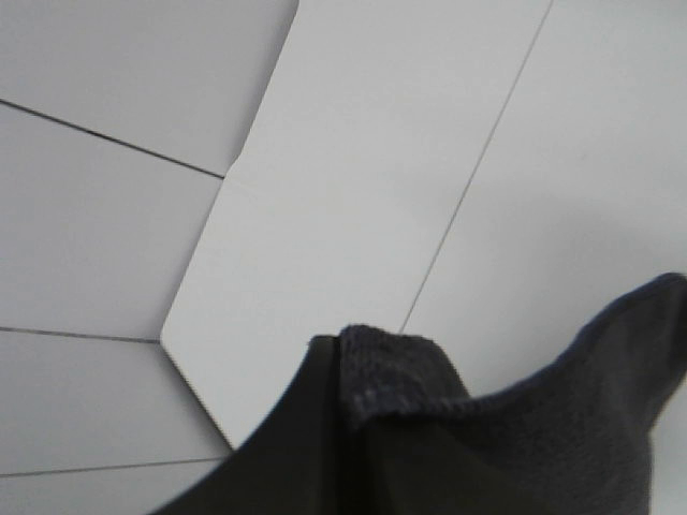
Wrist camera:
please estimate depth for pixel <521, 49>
Approx. 26.9 in.
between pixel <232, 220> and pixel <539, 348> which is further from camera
Pixel <232, 220>.
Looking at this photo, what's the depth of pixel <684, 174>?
Approx. 20.5 in.
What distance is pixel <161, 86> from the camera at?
Approx. 38.4 in.
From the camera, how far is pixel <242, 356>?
Approx. 37.7 in.
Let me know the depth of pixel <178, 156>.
Approx. 40.9 in.
